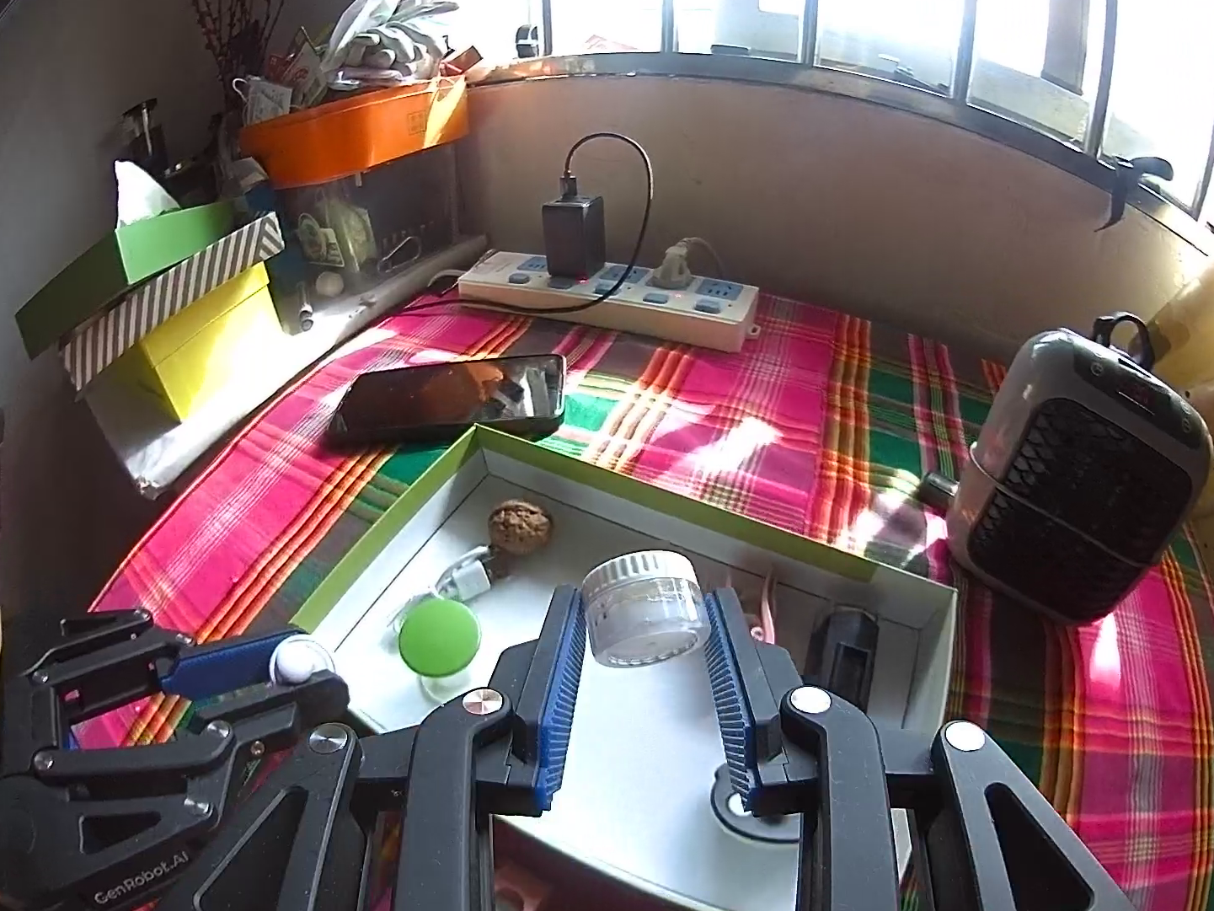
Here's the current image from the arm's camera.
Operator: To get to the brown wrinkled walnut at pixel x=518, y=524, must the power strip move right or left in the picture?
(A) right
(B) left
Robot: B
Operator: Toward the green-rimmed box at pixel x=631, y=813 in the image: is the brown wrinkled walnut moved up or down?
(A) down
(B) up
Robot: A
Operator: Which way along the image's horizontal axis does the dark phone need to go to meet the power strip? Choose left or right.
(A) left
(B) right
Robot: B
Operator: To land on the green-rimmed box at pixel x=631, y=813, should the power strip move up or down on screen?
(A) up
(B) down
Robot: B
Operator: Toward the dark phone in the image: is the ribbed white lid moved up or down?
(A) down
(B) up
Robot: B
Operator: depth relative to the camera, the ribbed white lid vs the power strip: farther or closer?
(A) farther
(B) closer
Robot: B
